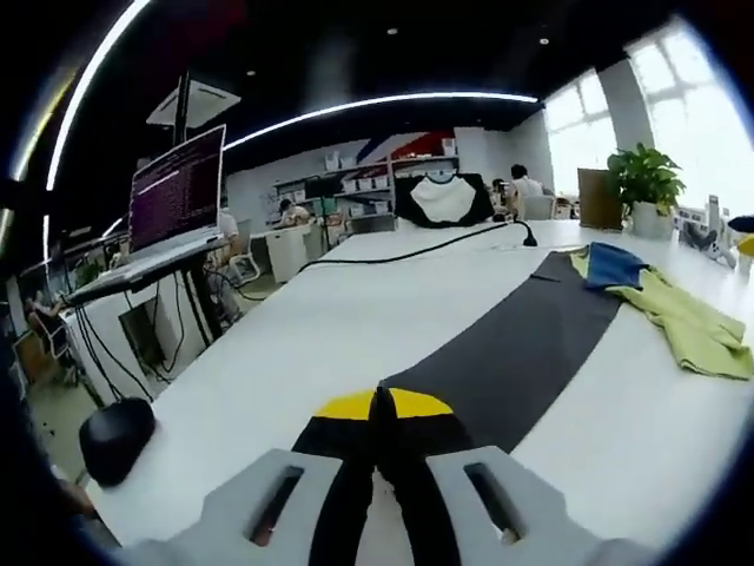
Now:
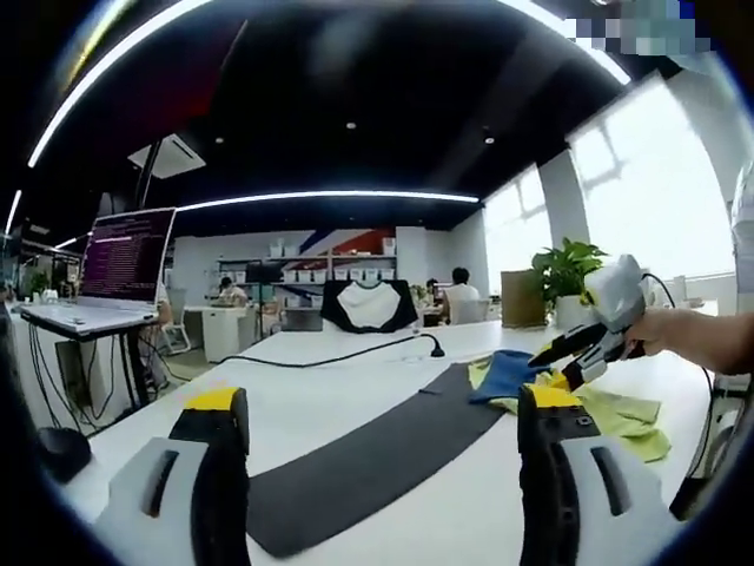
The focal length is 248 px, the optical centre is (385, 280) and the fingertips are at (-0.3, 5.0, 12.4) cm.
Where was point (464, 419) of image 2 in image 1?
[586, 305]
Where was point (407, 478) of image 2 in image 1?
[561, 369]
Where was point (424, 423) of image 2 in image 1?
[548, 308]
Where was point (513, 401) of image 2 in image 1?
[630, 290]
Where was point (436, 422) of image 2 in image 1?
[559, 307]
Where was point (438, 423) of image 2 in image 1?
[562, 308]
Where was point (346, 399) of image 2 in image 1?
[447, 288]
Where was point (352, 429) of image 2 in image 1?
[478, 318]
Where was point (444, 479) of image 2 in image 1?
[597, 369]
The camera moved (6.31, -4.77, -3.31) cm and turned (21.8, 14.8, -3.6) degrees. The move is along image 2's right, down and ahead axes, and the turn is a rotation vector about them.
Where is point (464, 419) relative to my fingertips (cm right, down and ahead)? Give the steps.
Match in image 1: (586, 305)
Lens distortion: too large to triangulate
Depth by eye ≈ 25.9 cm
Right of the camera ≈ 9.7 cm
Down from the camera ≈ 17.0 cm
Offset = (right, down, depth) - fingertips = (9.7, 17.0, 25.9) - (-0.3, 5.0, 12.4) = (10.0, 12.0, 13.5) cm
Between the fingers? no
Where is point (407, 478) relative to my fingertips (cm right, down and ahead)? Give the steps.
Match in image 1: (561, 369)
Lens distortion: too large to triangulate
Depth by eye ≈ 15.8 cm
Right of the camera ≈ 1.8 cm
Down from the camera ≈ 16.5 cm
Offset = (right, down, depth) - fingertips = (1.8, 16.5, 15.8) - (-0.3, 5.0, 12.4) = (2.1, 11.5, 3.4) cm
Between the fingers? no
